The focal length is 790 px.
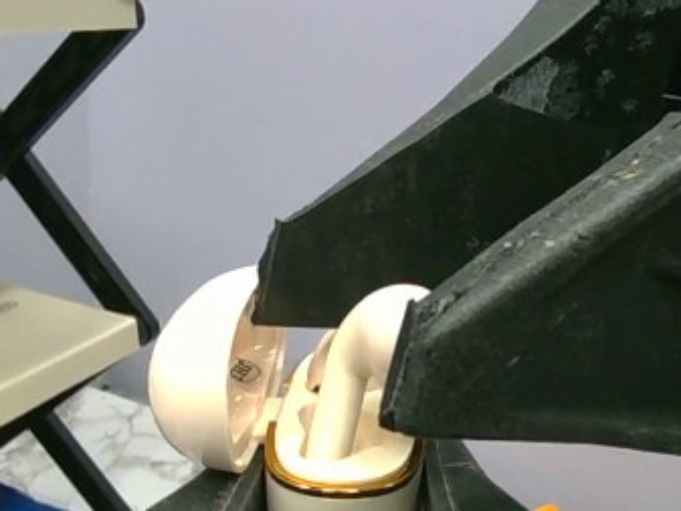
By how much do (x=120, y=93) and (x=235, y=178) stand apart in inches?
5.91

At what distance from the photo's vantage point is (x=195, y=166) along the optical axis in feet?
2.68

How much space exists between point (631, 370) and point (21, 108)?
50.3 centimetres

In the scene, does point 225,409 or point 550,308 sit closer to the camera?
point 550,308

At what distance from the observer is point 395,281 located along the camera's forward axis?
13.0 cm

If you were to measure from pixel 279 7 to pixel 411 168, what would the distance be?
64.7 cm

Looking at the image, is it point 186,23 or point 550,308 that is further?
point 186,23

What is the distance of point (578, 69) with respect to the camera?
13.7 centimetres

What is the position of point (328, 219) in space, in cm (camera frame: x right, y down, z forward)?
(-0.2, -0.5, 12.2)

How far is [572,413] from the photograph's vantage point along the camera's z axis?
92 mm

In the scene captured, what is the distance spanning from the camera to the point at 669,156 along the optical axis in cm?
9.4

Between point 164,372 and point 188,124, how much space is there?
715mm

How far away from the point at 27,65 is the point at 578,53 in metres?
0.73

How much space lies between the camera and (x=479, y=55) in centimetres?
67.4

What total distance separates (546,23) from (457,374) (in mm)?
79

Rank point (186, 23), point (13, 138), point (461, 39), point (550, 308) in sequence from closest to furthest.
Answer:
point (550, 308) < point (13, 138) < point (461, 39) < point (186, 23)

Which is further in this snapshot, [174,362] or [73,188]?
[73,188]

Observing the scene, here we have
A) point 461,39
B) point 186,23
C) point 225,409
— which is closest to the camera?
point 225,409

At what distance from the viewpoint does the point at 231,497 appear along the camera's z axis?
0.10 meters

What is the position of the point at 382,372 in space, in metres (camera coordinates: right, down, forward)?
(0.006, 0.016, 0.105)

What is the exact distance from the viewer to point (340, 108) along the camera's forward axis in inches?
29.02

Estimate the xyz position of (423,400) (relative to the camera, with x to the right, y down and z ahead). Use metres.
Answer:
(0.009, 0.016, 0.086)

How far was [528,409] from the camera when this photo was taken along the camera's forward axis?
0.09 metres
